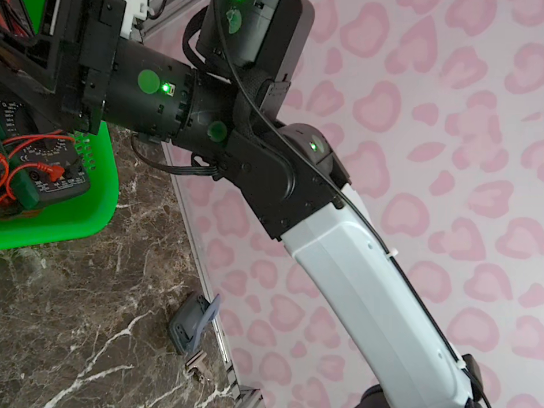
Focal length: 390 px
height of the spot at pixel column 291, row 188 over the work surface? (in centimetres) 32.7 centimetres
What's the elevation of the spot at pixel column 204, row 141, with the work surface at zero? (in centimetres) 27.2 centimetres
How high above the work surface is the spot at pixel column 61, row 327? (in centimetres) 0.0 centimetres
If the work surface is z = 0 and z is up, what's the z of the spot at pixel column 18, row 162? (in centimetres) 9.0 centimetres
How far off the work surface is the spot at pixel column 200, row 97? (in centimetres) 28.0 centimetres
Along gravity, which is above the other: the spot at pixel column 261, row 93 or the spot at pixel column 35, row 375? the spot at pixel column 261, row 93
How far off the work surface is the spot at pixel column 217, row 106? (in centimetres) 28.7 centimetres
